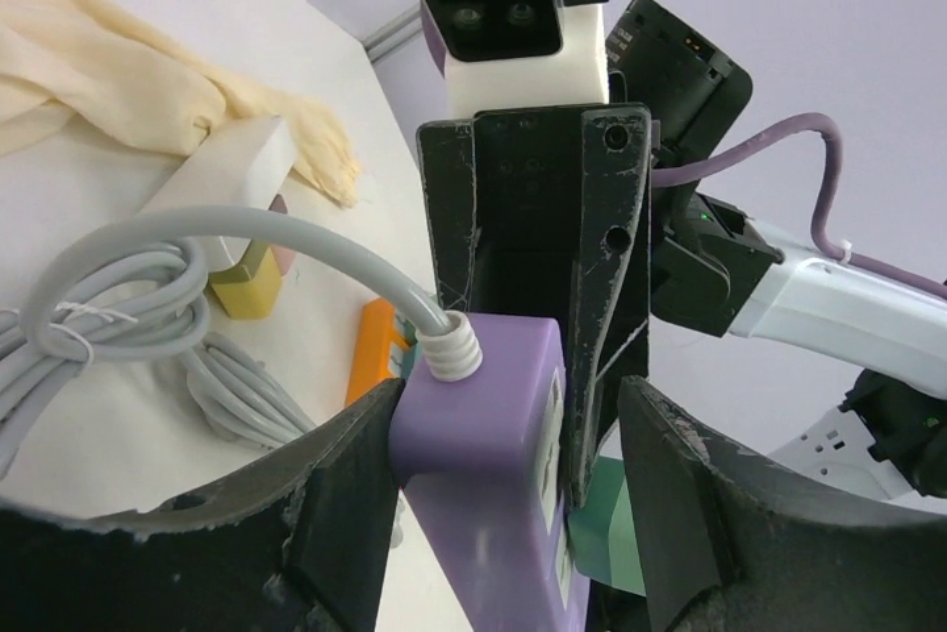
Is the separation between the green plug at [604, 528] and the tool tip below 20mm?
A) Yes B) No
B) No
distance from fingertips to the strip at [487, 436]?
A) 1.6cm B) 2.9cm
B) 2.9cm
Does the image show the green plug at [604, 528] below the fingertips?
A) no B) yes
B) yes
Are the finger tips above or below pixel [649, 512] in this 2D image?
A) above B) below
A) above
